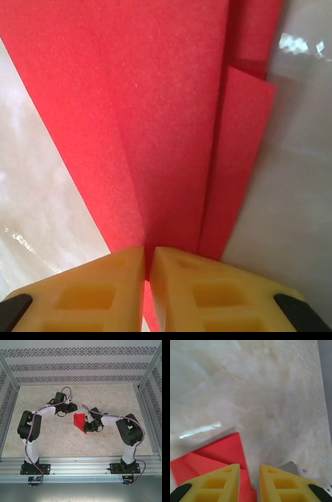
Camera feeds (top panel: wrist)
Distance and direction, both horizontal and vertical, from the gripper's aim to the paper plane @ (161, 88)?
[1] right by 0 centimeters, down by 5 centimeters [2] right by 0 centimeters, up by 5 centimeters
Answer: 2
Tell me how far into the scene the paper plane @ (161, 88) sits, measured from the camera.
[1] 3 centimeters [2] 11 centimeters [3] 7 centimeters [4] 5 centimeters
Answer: 3
